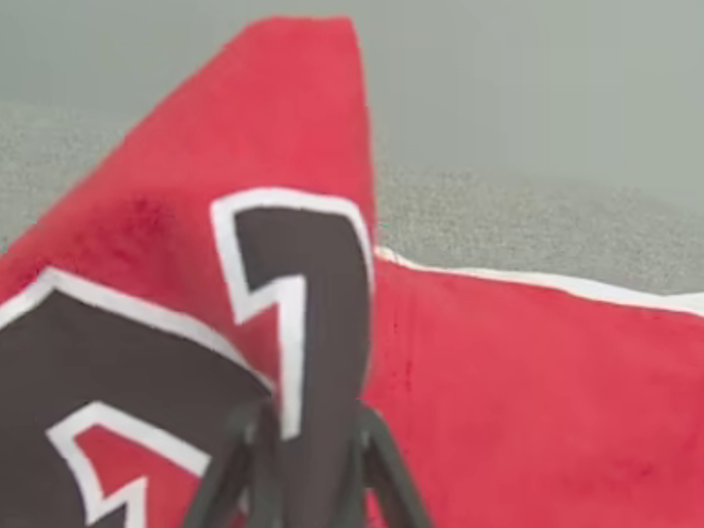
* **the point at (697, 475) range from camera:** 269 mm
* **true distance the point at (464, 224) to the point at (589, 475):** 144 mm
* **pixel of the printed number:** (52, 486)
